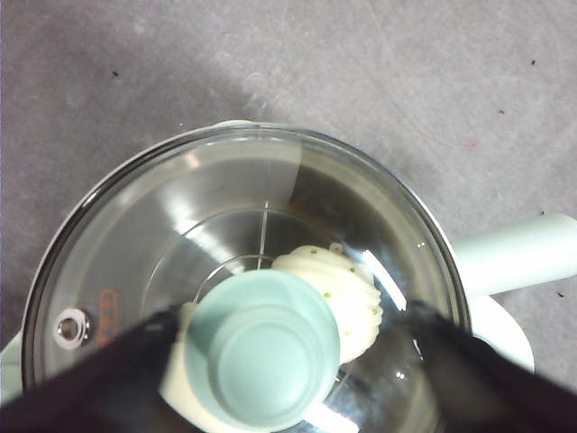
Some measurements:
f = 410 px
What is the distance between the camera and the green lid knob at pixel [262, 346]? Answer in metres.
It's about 0.104 metres away.
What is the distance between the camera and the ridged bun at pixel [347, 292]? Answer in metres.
It's about 0.166 metres away.
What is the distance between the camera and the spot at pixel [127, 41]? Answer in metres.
It's about 0.295 metres away.
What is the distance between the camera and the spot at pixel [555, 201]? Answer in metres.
It's about 0.322 metres away.
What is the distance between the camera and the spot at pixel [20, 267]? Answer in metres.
It's about 0.272 metres away.
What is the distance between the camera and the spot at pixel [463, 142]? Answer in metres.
It's about 0.318 metres away.
